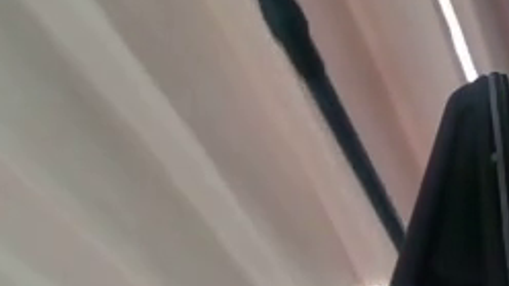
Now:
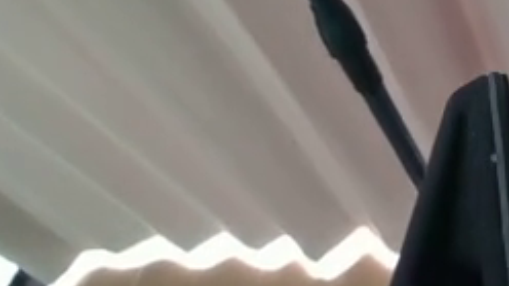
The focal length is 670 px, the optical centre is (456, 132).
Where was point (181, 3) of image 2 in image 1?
[87, 80]
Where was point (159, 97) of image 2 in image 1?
[58, 197]
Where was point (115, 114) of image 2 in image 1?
[7, 227]
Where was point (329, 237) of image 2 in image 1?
out of view
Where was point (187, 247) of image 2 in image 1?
out of view
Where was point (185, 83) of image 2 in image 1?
[89, 174]
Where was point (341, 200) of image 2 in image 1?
out of view
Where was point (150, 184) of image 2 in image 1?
out of view
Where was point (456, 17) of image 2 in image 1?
[364, 56]
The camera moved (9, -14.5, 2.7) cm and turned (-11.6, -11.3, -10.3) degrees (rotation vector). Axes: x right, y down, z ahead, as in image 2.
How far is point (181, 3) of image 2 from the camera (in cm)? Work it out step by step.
In image 1: (87, 80)
Lens distortion: small
Corrected for the turn = (87, 80) rotated by (11.6, 11.3, 10.3) degrees = (258, -102)
Parallax in y = -102 - 3 = -105 px
Pixels from centre = -102 - 132 = -234 px
Depth = (focal length * move down - pixels from centre * move ahead) / parallax = (670 * (-14.5) - (-234) * 2.7) / (-105) = (-9715 - (-631.8)) / (-105) = -9083.2 / (-105) = 86.5 cm
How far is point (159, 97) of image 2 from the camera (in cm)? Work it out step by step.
In image 1: (58, 197)
Lens distortion: small
Corrected for the turn = (58, 197) rotated by (11.6, 11.3, 10.3) degrees = (224, 6)
Parallax in y = 6 - 97 = -91 px
Pixels from centre = 6 - 132 = -126 px
Depth = (focal length * move down - pixels from centre * move ahead) / parallax = (670 * (-14.5) - (-126) * 2.7) / (-91) = (-9715 - (-340.2)) / (-91) = -9374.8 / (-91) = 103.0 cm
